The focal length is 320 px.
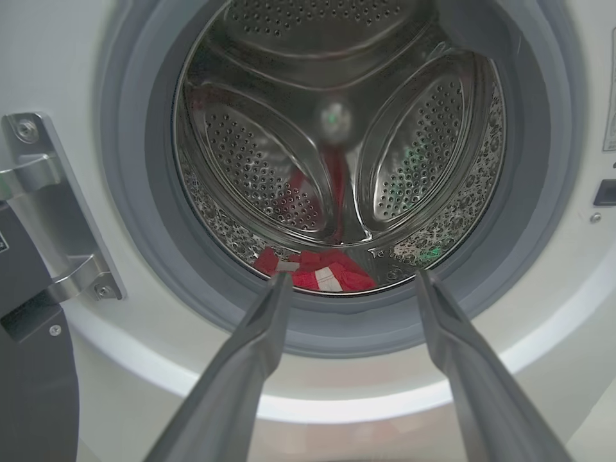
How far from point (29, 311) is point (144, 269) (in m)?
0.064

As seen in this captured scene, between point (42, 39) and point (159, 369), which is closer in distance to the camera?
point (42, 39)

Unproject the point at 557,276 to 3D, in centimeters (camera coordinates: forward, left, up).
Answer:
(22.5, -20.1, -3.8)

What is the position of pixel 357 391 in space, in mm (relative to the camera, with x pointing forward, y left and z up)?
(298, -48, -155)

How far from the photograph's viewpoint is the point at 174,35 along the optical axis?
0.158 metres

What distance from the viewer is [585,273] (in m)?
0.222

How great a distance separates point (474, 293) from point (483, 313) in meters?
0.028

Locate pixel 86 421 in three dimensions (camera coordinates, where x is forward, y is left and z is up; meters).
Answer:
(0.302, 0.200, -0.174)

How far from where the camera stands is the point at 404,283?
0.305m

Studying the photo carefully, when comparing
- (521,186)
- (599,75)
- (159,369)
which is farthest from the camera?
(159,369)

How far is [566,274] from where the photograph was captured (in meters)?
0.223

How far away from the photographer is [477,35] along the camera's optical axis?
0.565 feet

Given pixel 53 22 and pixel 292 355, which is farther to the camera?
pixel 292 355

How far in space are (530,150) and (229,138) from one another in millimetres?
404

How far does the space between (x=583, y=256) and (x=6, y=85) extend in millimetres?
387

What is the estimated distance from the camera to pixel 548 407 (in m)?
0.292

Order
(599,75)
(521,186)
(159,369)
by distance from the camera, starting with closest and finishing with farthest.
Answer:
(599,75), (521,186), (159,369)

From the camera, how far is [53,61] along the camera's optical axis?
166mm

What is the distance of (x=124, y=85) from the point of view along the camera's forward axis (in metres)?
0.169

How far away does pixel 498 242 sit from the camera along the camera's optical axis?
0.745ft

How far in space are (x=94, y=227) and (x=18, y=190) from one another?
45 millimetres

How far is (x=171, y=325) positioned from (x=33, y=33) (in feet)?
0.654

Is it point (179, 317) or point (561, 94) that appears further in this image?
point (179, 317)
